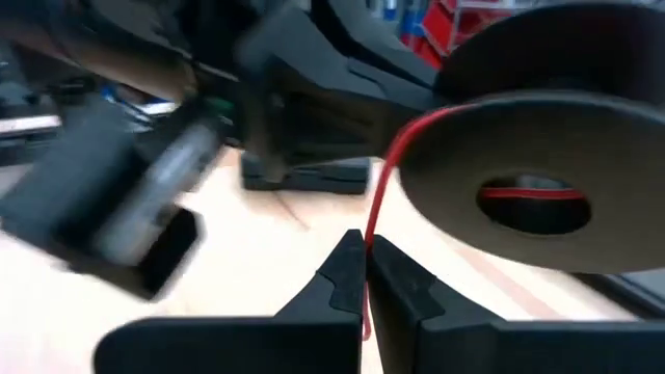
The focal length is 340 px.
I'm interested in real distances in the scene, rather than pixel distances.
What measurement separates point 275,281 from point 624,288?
0.979 feet

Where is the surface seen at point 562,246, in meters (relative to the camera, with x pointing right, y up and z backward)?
(0.061, -0.015, -0.089)

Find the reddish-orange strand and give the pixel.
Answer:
(378, 195)

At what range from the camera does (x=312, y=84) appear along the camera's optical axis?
0.097 metres

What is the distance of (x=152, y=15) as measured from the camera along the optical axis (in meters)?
0.102

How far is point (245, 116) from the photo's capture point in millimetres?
102

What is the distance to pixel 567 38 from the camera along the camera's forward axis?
0.242ft

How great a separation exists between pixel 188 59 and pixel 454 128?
0.079 metres

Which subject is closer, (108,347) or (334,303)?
(108,347)

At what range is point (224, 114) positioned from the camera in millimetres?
104

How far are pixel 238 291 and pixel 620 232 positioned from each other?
26.0 centimetres

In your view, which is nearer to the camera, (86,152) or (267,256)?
(86,152)

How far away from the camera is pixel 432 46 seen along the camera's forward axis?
9.284ft

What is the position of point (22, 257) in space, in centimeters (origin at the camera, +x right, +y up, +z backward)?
(-27.5, -6.0, -29.4)

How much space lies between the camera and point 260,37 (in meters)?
0.090

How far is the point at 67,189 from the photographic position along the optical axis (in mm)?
66

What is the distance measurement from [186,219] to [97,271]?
4.0cm

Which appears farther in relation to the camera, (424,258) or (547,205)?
(424,258)
